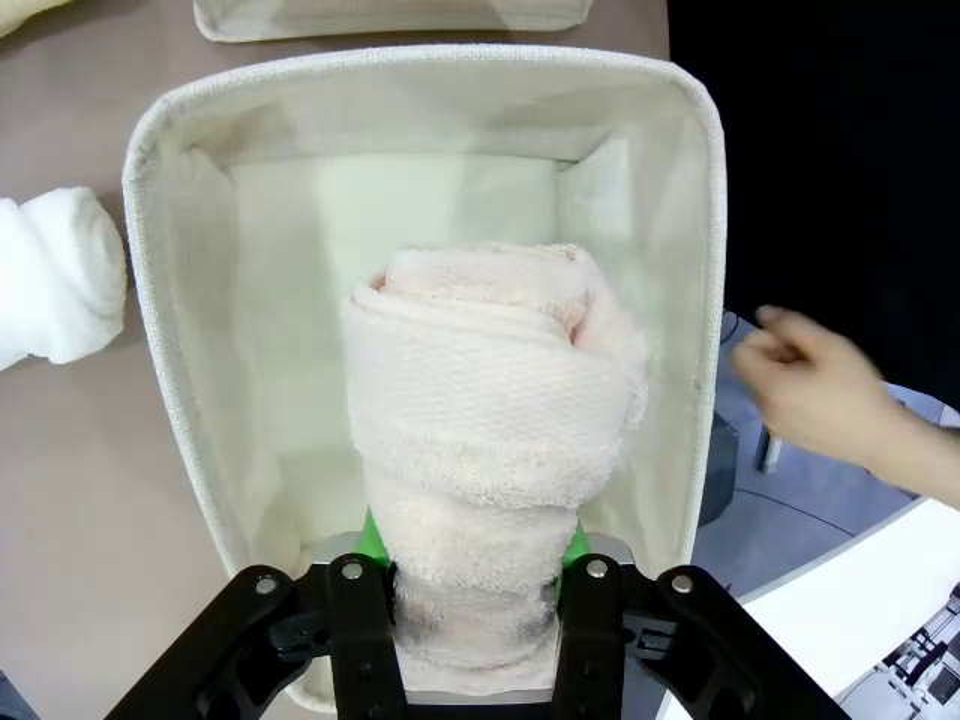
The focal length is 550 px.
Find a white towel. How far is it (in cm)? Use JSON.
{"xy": [495, 356], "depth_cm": 9.4}
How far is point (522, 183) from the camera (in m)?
0.297
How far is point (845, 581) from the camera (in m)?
0.633
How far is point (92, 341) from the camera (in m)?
0.201
